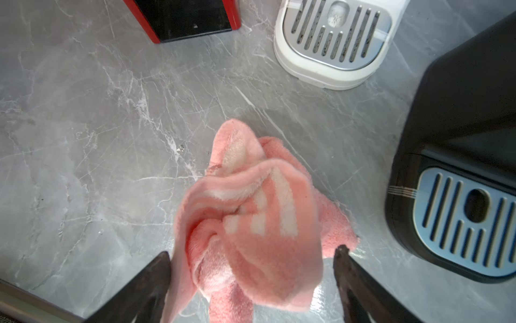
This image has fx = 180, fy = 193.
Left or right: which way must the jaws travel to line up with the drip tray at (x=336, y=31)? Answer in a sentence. Compared with the jaws, the drip tray at (x=336, y=31) is off to the right.
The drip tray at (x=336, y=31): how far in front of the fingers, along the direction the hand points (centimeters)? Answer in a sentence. In the pointing direction, the distance still to close between the jaws and the drip tray at (x=336, y=31) is 15.9cm.
